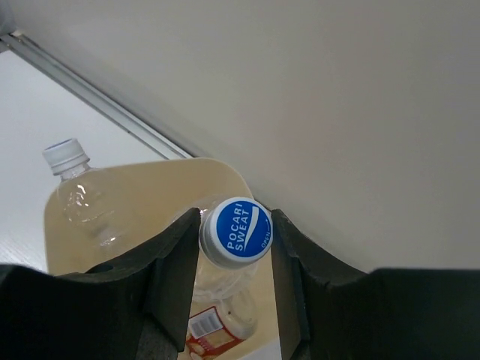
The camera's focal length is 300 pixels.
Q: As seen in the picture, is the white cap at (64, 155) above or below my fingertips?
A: In the picture, the white cap at (64, 155) is above the fingertips.
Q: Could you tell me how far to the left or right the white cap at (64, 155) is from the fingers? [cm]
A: 15.7 centimetres left, more or less.
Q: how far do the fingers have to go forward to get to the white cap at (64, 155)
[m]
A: It's 0.100 metres.
